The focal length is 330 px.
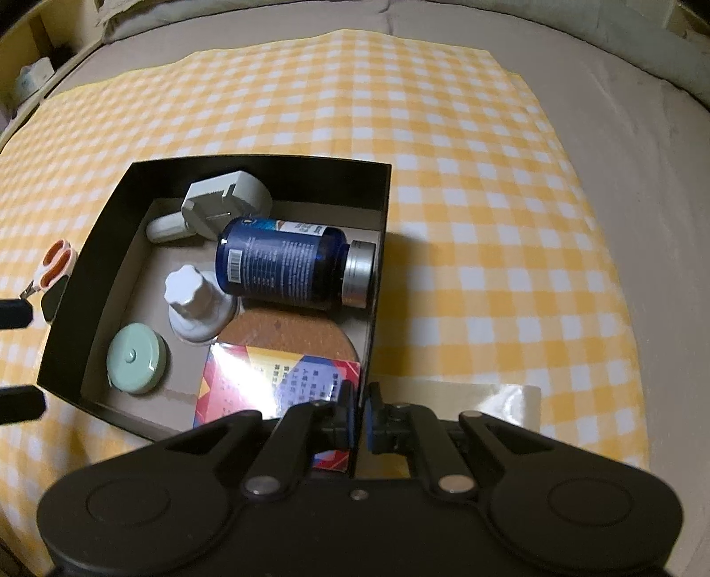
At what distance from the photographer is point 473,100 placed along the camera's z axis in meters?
0.377

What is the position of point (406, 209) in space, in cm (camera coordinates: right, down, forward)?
(4.3, -8.3, 28.2)

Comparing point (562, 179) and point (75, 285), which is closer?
point (75, 285)

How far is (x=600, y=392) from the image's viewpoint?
213 millimetres

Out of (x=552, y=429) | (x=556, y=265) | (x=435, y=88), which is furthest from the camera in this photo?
(x=435, y=88)

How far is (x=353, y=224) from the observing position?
0.815ft

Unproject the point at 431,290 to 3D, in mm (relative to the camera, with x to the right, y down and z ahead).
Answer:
(57, -11, 250)

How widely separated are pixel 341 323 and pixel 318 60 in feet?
1.389

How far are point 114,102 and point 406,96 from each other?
1.651ft

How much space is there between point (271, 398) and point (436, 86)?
1.468 ft

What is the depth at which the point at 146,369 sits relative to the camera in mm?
198

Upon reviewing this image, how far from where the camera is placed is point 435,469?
0.200ft

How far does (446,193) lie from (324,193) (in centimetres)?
12.4

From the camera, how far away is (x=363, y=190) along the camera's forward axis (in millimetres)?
227

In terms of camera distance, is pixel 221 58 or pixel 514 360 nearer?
pixel 514 360

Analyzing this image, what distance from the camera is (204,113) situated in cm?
35.4

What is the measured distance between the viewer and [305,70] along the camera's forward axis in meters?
0.392

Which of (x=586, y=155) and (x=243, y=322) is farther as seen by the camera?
(x=586, y=155)

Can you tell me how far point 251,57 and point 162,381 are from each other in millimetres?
519

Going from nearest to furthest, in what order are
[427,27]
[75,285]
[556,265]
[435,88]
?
[75,285] → [556,265] → [435,88] → [427,27]

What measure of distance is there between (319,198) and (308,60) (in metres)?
0.340

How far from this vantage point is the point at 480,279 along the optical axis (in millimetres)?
254

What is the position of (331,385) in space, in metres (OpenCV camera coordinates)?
(-0.012, 0.040, 0.162)
